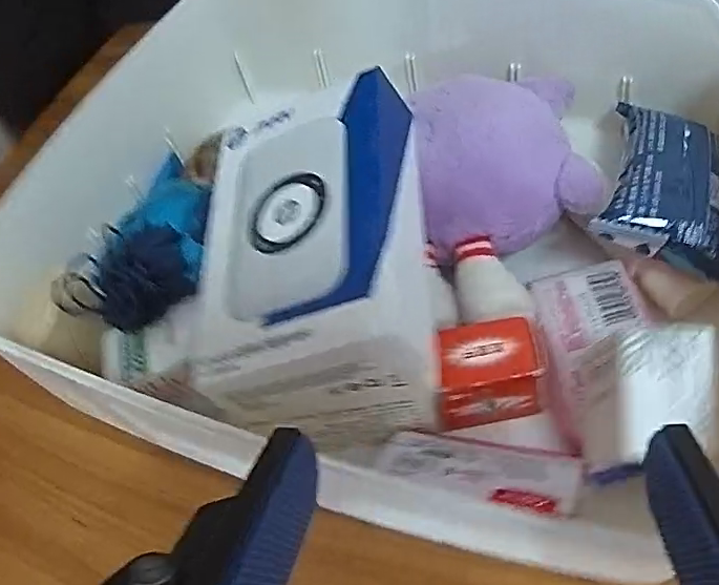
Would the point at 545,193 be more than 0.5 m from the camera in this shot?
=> no
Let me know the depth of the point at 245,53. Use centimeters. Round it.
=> 37 cm or so.
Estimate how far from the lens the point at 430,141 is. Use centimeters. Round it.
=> Roughly 25 cm from the viewpoint.
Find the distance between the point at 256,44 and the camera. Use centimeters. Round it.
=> Roughly 36 cm.
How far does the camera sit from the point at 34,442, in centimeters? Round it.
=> About 30 cm from the camera.
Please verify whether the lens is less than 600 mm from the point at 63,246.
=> yes
